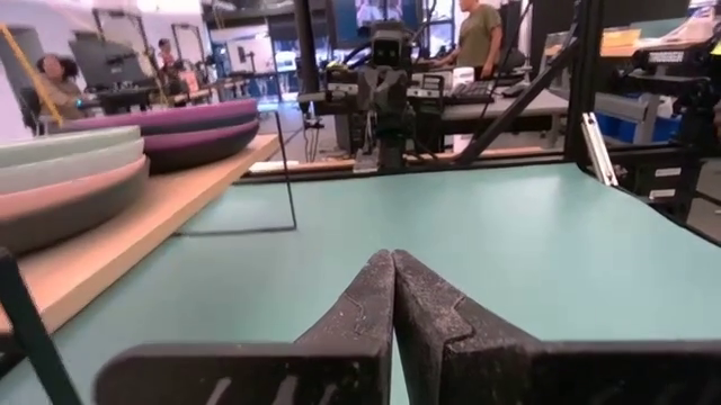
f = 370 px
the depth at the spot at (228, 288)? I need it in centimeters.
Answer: Close to 41.9 centimeters.
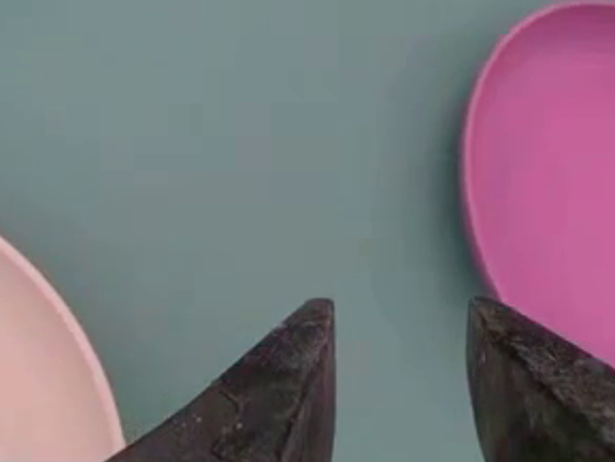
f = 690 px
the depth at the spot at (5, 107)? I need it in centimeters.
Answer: Close to 22.9 centimeters.
